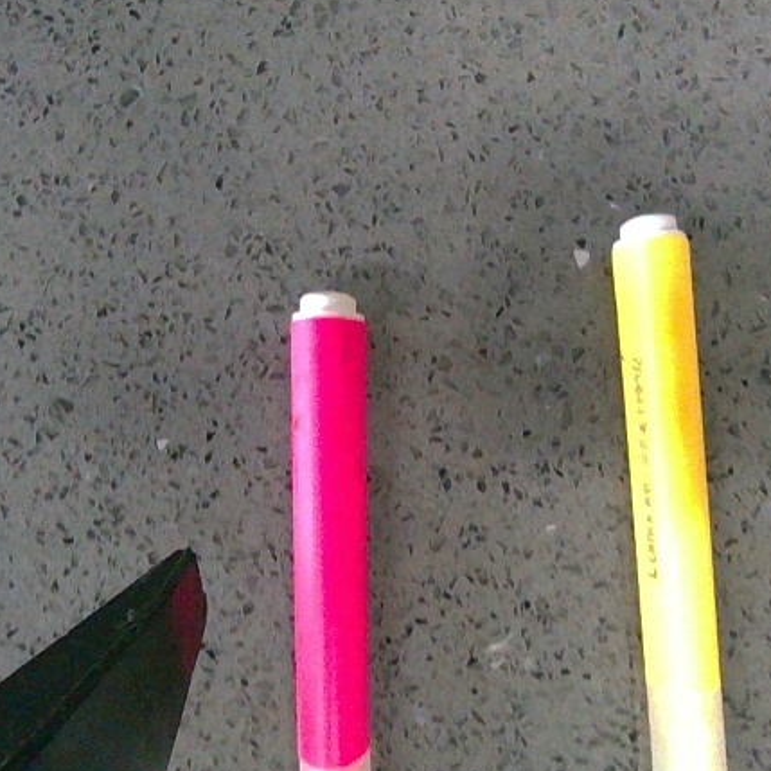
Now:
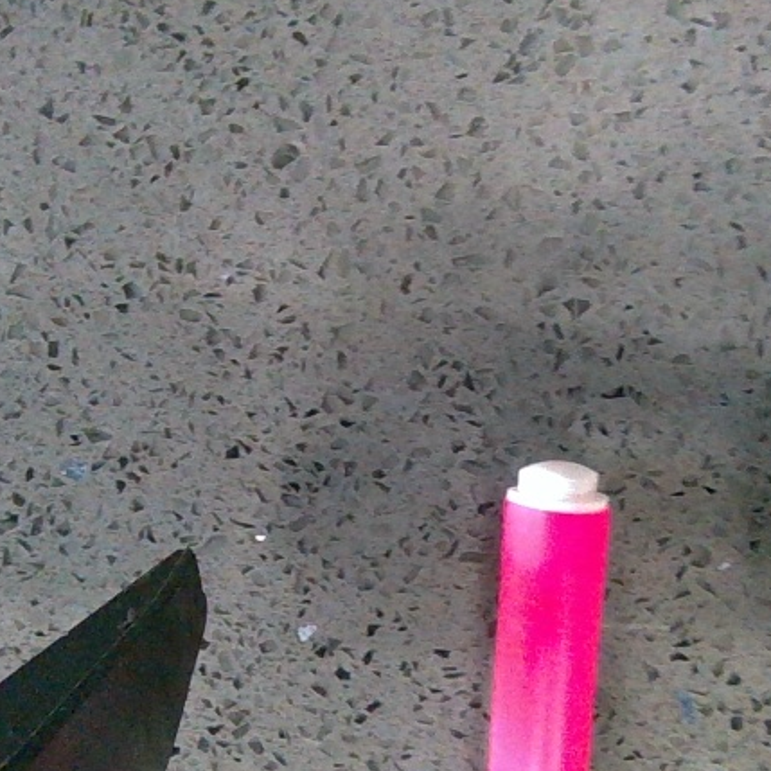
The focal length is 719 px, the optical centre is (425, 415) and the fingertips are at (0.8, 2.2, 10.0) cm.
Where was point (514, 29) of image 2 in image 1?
out of view
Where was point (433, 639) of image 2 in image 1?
[254, 439]
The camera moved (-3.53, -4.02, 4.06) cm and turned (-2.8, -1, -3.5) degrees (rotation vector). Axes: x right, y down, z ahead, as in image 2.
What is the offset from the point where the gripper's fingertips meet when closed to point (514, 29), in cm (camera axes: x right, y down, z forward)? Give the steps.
In image 1: out of view, so can't triangulate
Depth by eye ≈ 10.9 cm
Right of the camera = (x - centre x) · depth / focal length = (514 - 425) · 10.9 / 719 = 1.3 cm
Down from the camera = (y - centre y) · depth / focal length = (29 - 415) · 10.9 / 719 = -5.9 cm
Offset = (right, down, depth) - fingertips = (1.3, -5.9, 10.9) - (0.8, 2.2, 10.0) = (0.5, -8.1, 0.9) cm
Between the fingers? no
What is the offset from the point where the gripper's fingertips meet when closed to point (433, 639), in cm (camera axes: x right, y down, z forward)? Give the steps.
In image 1: (254, 439)
Lens distortion: small
Without the rotation = (254, 439) rotated by (2.8, 1, 3.5) degrees = (267, 394)
Shift in y = 394 - 639 = -245 px
Pixels from centre = 394 - 415 = -21 px
Depth = (focal length · move down - pixels from centre · move ahead) / shift = (719 · (-4.02) - (-21) · 4.06) / (-245) = (-2890.38 - (-85.26)) / (-245) = -2805.12 / (-245) = 11.4 cm
Right of the camera = (x - centre x) · depth / focal length = (433 - 425) · 11.4 / 719 = 0.1 cm
Down from the camera = (y - centre y) · depth / focal length = (639 - 415) · 11.4 / 719 = 3.6 cm
Offset = (right, down, depth) - fingertips = (0.1, 3.6, 11.4) - (0.8, 2.2, 10.0) = (-0.7, 1.4, 1.4) cm
Between the fingers? no
